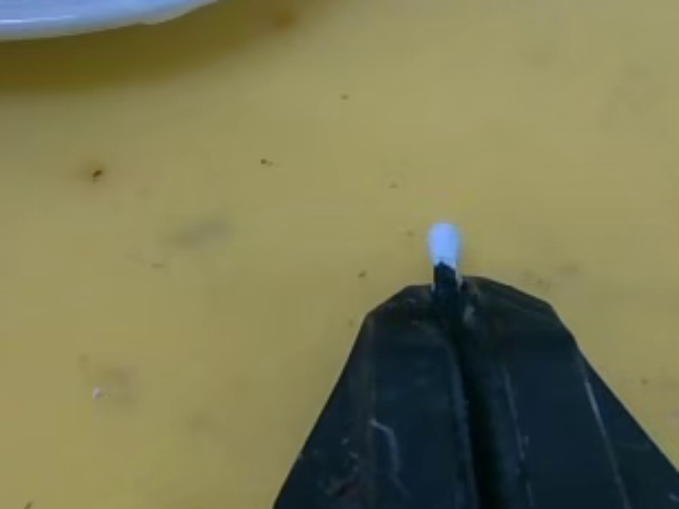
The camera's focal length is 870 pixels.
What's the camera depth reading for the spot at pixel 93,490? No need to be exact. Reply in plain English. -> From the lens, the spot at pixel 93,490 is about 9 centimetres away.
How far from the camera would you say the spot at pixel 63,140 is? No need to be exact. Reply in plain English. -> The camera's distance to the spot at pixel 63,140 comes out to 13 centimetres.
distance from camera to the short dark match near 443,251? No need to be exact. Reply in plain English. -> The z-distance from the camera to the short dark match near 443,251 is 11 centimetres.
